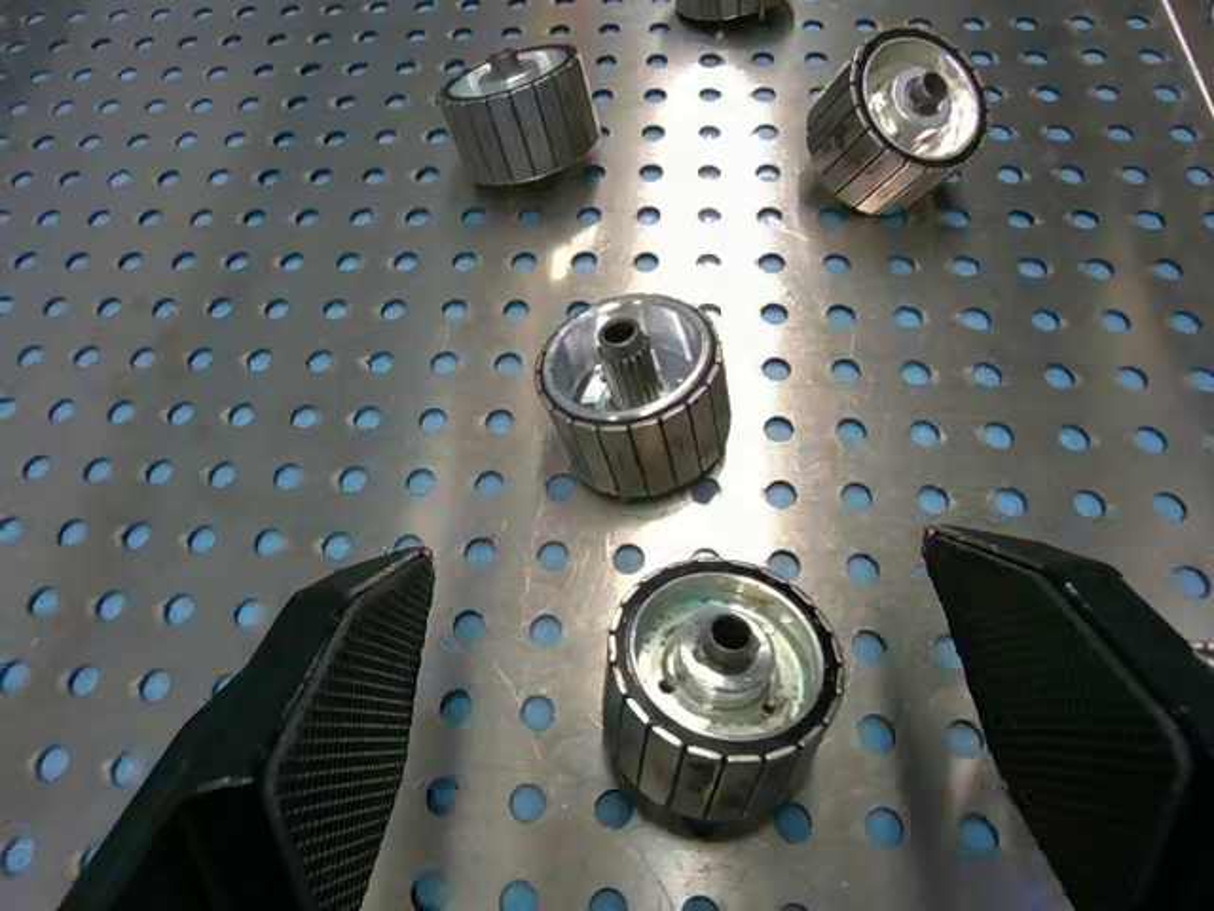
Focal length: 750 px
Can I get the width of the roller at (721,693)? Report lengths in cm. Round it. approximately 3 cm
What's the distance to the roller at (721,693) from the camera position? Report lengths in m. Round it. approximately 0.11 m
